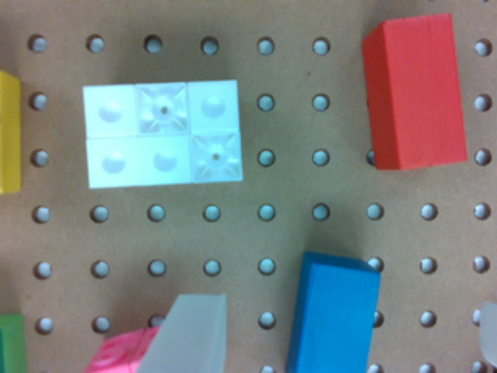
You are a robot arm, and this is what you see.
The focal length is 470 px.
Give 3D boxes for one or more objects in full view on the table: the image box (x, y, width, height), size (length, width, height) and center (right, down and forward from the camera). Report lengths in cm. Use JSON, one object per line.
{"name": "red rectangular block", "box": [362, 14, 105, 155], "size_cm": [5.8, 3.0, 3.0], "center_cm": [6.9, -3.8, 20.5]}

